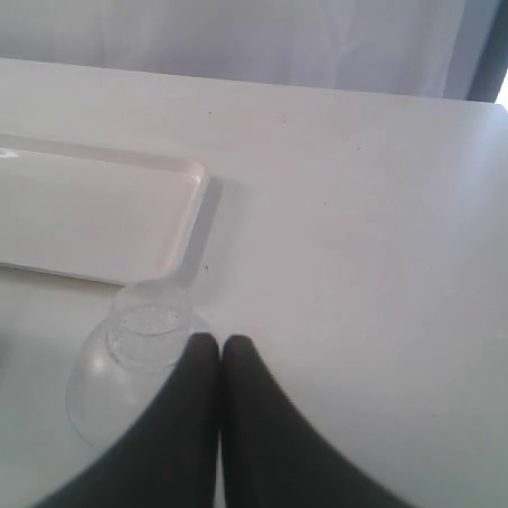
Q1. Relative to my fingertips, how far to the side is the tray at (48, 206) in centimeters? No need to be exact.
A1. left: 14 centimeters

Q2. How far ahead of the fingertips is the tray, measured along the gripper's pointing direction in centimeters? No need to be exact.
A2. 34 centimeters

